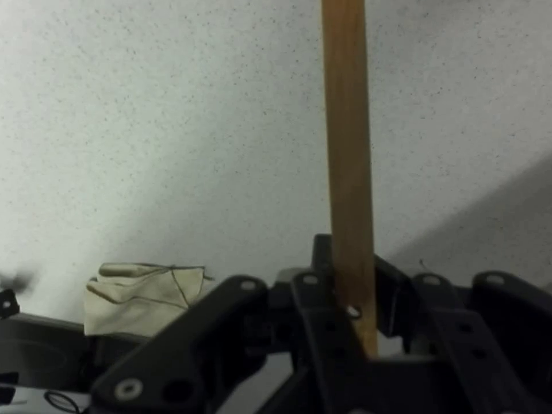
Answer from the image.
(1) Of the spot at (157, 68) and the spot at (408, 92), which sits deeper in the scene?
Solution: the spot at (408, 92)
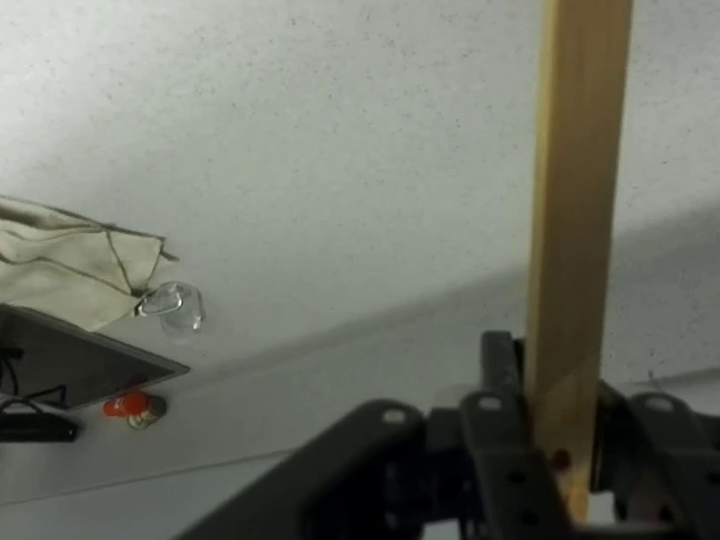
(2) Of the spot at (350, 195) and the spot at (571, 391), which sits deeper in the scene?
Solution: the spot at (350, 195)
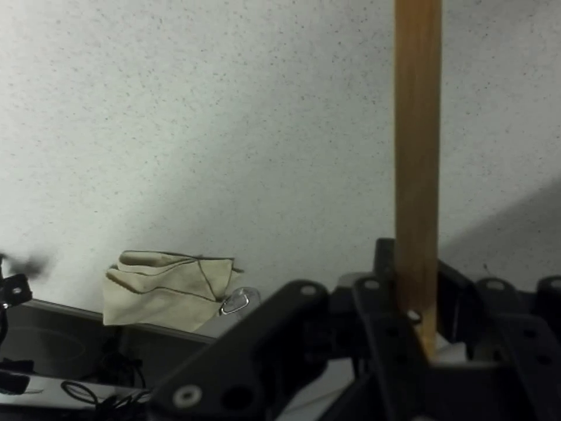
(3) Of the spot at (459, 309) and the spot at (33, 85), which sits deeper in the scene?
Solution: the spot at (33, 85)
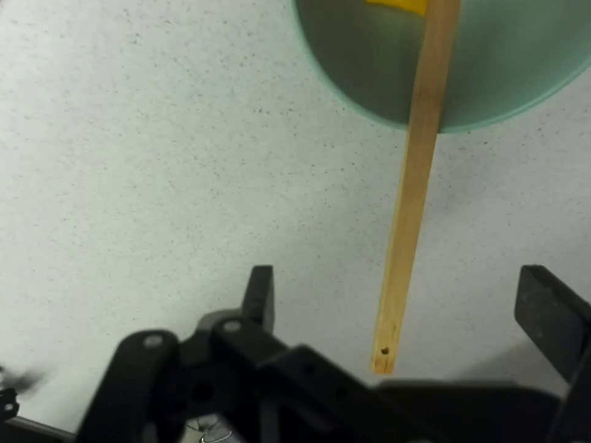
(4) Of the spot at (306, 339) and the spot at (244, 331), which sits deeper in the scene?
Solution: the spot at (306, 339)
